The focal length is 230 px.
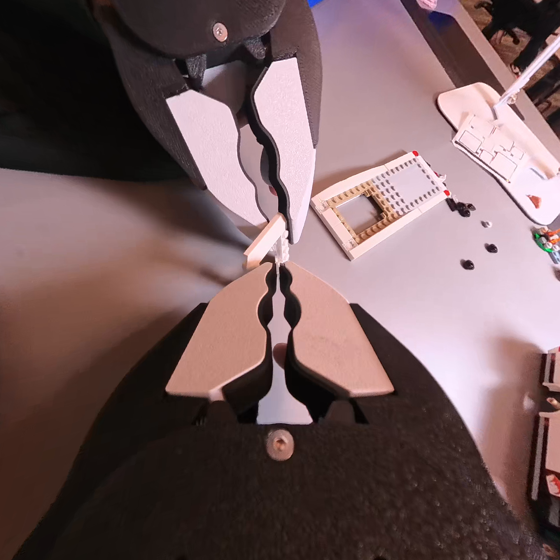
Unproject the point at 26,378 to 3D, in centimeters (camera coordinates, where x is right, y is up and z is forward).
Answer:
(-12.9, -5.0, 11.9)

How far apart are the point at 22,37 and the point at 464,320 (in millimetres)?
398

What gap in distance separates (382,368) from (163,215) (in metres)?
0.17

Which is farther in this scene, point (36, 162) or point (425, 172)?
point (425, 172)

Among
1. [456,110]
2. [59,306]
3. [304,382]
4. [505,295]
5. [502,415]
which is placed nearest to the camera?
[304,382]

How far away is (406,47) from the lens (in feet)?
1.15

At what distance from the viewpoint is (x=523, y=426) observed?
0.20m

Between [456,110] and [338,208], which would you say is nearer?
[338,208]

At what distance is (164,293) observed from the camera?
0.495 ft

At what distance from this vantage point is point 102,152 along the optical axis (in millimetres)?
151

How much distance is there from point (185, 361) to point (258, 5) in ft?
0.48

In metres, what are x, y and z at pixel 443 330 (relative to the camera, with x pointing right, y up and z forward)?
(0.143, -0.044, 0.205)

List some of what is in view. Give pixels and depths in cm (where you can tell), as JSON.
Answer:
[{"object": "thin clear plate", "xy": [278, 253]}, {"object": "table", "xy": [402, 303], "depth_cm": 20.2}]

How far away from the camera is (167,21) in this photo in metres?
0.09

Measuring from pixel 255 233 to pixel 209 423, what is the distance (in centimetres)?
10.9

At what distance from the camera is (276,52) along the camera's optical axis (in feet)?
0.36

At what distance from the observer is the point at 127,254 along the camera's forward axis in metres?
0.15

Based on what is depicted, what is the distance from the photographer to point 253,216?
0.14 m
